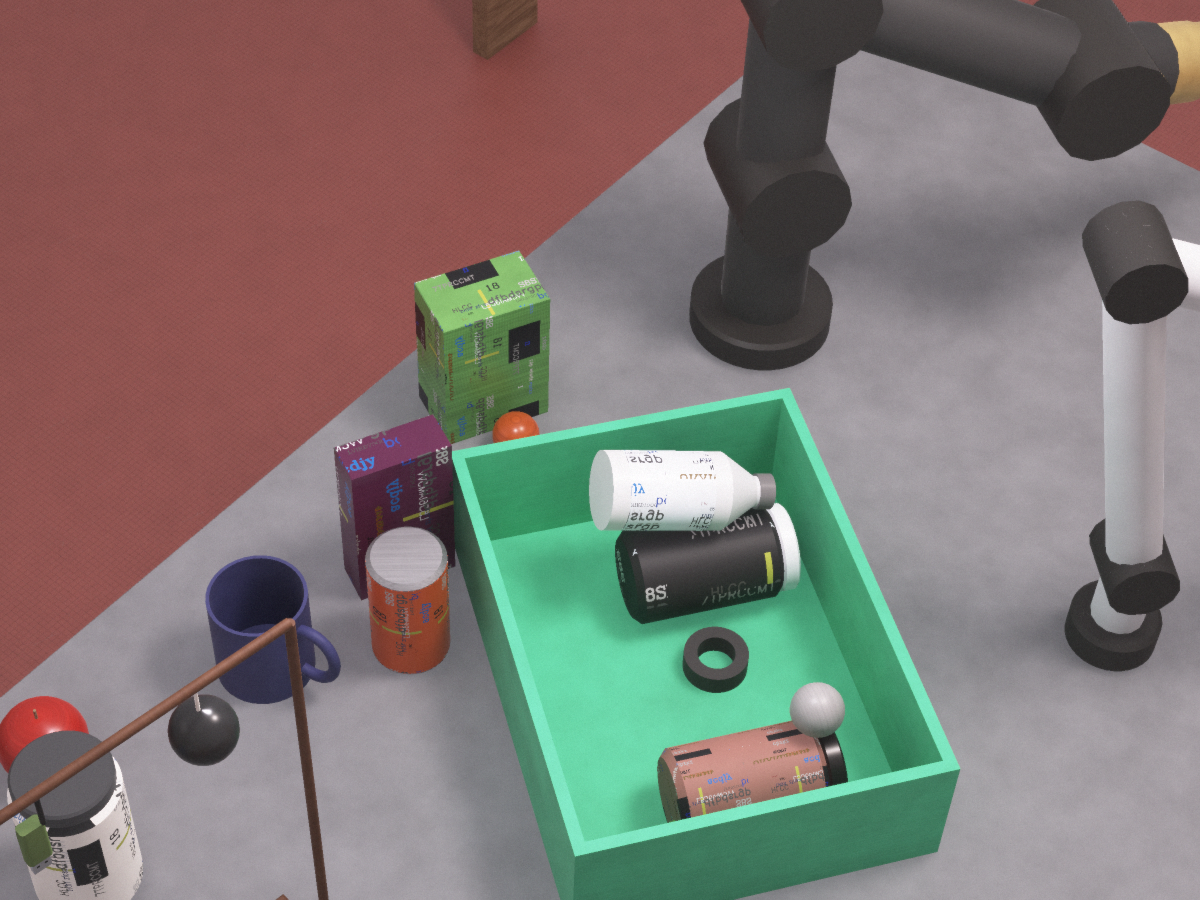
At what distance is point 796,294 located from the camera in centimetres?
209.5

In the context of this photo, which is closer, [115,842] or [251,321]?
[115,842]

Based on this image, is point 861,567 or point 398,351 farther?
point 398,351

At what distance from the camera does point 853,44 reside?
1.849 meters

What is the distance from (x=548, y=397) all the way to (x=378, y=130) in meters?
1.452

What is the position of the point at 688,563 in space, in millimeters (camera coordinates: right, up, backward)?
(73, -94, -1866)

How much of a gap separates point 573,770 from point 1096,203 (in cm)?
86.7

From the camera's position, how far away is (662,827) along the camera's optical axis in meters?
1.651

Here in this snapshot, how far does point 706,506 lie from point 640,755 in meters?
0.209

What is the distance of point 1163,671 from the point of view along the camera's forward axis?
1.904m

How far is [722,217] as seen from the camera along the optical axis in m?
2.254

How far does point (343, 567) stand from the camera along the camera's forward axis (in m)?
1.951

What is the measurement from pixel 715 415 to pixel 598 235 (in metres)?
0.370

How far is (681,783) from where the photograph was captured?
5.655ft

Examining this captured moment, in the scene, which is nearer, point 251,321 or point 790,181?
point 790,181

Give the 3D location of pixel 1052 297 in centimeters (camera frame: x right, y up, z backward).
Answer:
(44.1, 14.9, -219.4)

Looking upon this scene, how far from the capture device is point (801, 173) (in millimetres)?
1945

